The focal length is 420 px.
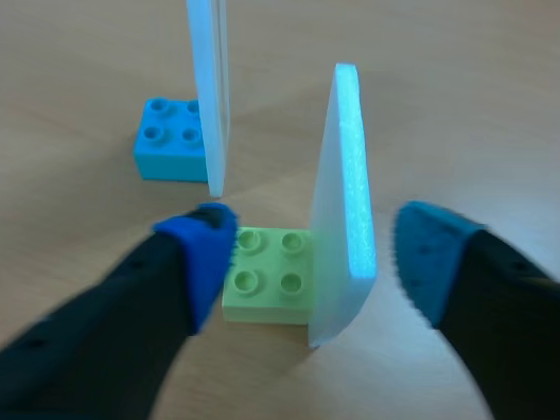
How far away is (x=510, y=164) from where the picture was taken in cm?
21.4

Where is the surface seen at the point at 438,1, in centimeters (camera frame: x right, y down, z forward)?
(11.1, -14.6, 28.7)

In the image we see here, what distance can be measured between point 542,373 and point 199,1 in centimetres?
11.6

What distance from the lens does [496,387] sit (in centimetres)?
9.5

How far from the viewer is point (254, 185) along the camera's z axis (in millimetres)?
192

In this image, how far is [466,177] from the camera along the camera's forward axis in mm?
207

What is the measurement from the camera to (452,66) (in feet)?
0.824

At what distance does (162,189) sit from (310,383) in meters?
0.102

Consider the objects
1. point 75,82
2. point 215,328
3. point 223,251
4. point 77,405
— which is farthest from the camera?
point 75,82

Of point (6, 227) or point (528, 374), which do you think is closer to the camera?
point (528, 374)

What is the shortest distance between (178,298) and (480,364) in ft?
0.247

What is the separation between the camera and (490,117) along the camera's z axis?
0.758 feet

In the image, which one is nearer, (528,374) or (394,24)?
(528,374)

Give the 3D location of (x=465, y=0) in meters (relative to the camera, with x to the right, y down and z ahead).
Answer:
(0.132, -0.149, 0.291)

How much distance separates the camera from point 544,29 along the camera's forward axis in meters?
0.283

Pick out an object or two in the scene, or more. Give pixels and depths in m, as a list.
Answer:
- upright white card [348,205]: 0.098 m
- blue brick [168,138]: 0.176 m
- green brick [268,275]: 0.152 m

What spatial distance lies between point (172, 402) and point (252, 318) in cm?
3.9

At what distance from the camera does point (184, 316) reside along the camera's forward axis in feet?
0.354
